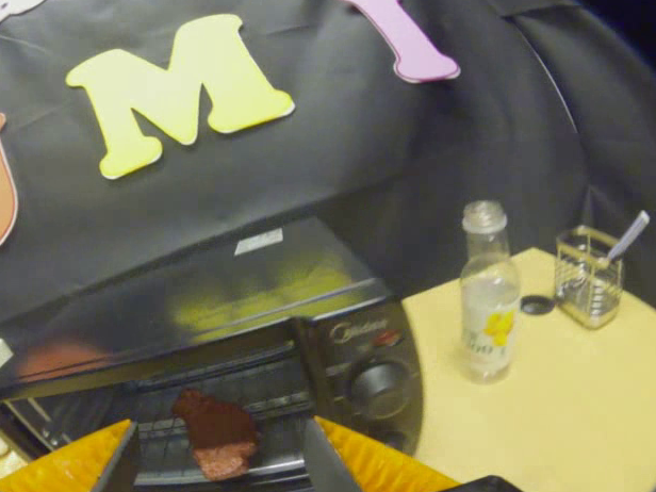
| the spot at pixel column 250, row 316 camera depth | 0.19 metres |
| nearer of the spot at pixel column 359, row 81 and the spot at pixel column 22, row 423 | The spot at pixel column 22, row 423 |
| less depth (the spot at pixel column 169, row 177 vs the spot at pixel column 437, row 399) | The spot at pixel column 437, row 399 |
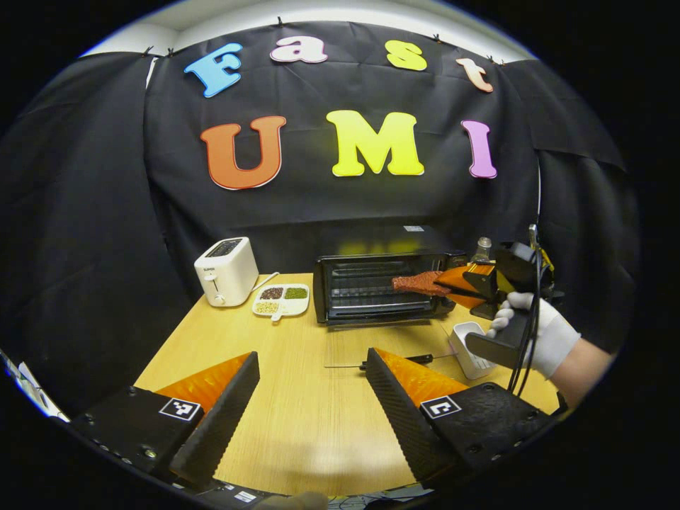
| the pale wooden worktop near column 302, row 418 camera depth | 0.27 metres |
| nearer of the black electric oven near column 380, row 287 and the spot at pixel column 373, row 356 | The spot at pixel column 373, row 356 |
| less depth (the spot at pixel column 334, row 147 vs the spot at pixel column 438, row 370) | The spot at pixel column 438, row 370 |
